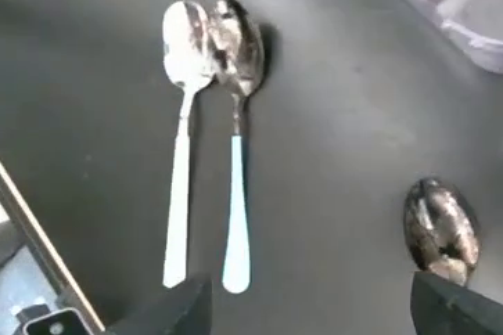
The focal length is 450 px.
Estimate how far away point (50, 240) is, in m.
0.360
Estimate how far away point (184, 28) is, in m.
0.260
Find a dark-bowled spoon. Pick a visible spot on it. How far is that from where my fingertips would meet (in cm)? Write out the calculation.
Where the fingertips would meet: at (323, 295), depth ≈ 10.9 cm
Dark-bowled spoon: at (442, 231), depth ≈ 22.6 cm
Forward = object depth − fingertip depth = 22.6 − 10.9 = 11.7 cm
Right of the fingertips ≈ 7.1 cm
Down from the fingertips ≈ -1.2 cm
Straight-line distance = √(forward² + right² + down²) = √(11.7² + 7.1² + (-1.2)²) = 13.7 cm
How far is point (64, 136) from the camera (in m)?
0.342
